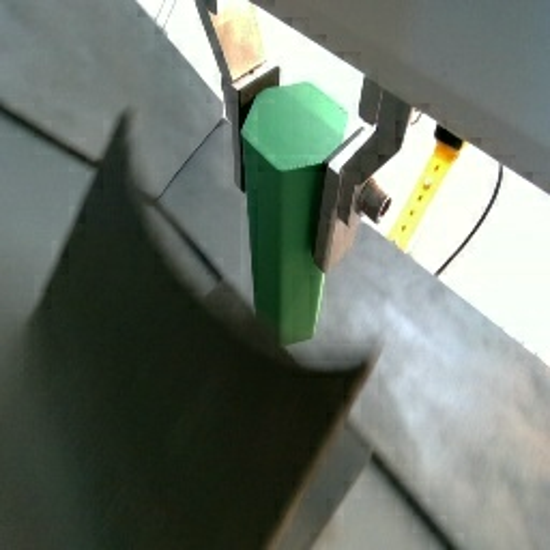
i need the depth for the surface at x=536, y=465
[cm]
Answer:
27.6
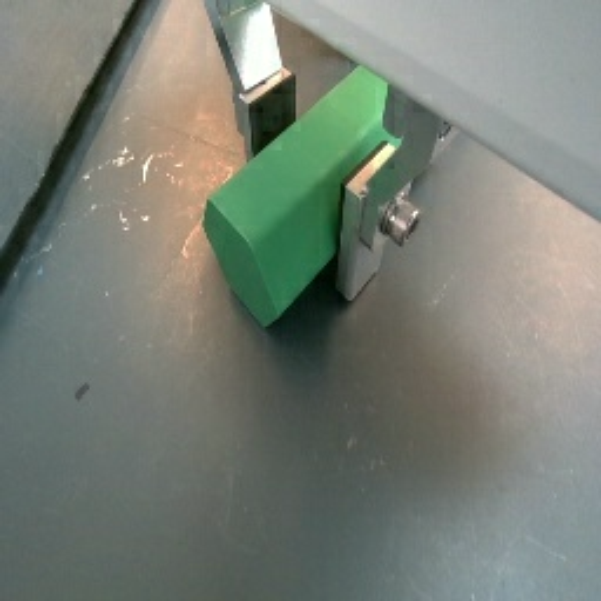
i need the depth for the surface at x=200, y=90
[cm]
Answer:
20.0
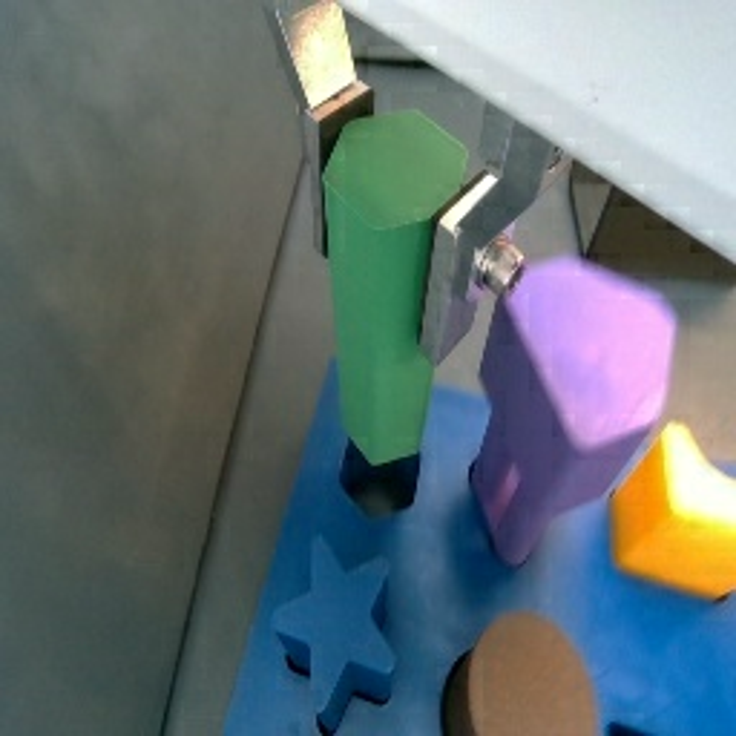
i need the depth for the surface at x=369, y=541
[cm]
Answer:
21.8
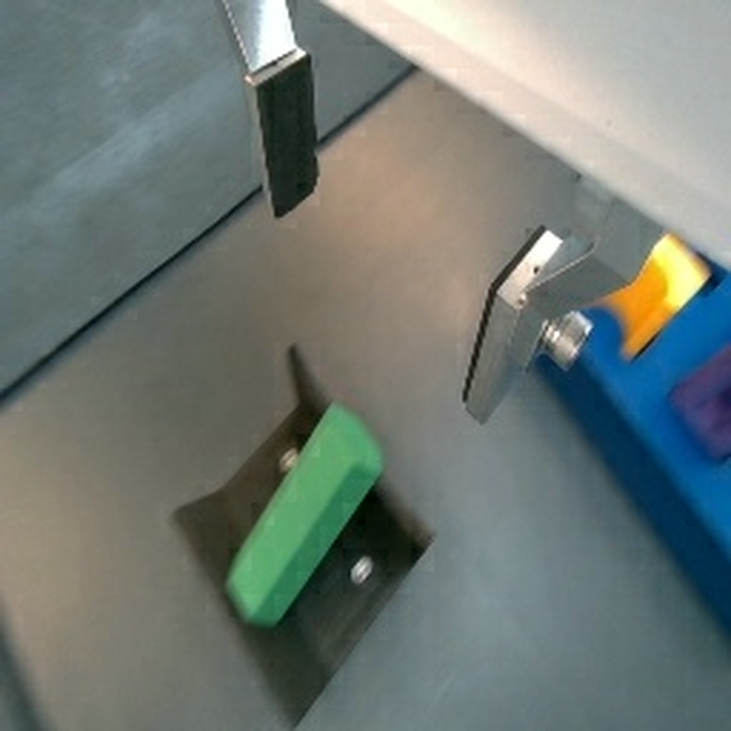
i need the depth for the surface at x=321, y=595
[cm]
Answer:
29.2
